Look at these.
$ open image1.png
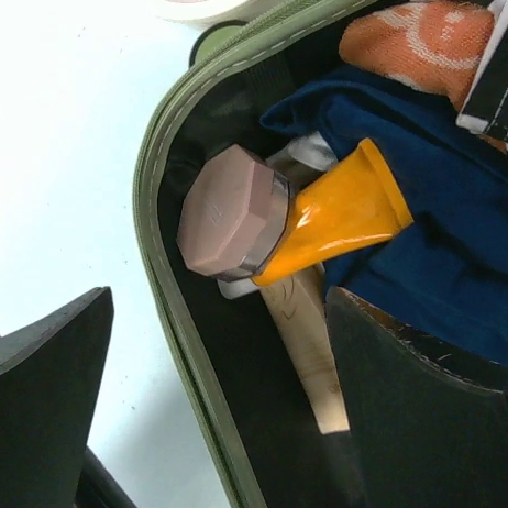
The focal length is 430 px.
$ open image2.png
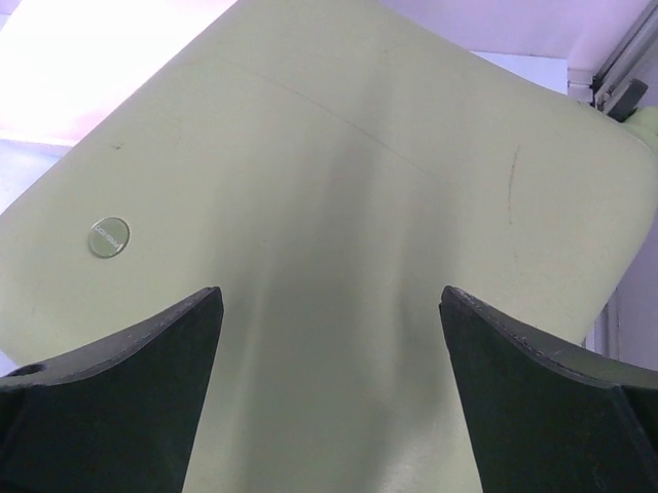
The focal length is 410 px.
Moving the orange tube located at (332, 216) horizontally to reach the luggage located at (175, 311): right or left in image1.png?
left
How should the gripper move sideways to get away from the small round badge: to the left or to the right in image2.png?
right
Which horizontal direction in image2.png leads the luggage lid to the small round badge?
left
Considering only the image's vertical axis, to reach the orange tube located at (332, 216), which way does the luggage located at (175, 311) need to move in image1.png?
up
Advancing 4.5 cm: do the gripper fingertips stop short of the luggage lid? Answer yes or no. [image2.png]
Yes.
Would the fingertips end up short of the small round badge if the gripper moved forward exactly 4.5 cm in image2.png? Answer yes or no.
Yes.
